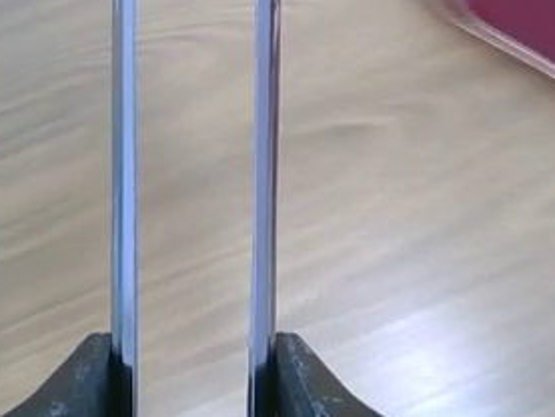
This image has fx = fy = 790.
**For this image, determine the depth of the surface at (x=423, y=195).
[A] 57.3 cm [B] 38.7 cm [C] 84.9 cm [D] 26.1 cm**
B

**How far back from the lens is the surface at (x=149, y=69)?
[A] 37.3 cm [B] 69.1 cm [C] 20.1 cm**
A

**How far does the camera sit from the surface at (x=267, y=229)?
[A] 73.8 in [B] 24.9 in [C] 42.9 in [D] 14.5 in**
D

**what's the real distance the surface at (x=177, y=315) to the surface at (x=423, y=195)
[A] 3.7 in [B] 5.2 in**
B

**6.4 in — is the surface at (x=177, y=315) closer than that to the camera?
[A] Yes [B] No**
B

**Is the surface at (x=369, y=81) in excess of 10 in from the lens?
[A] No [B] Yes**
B

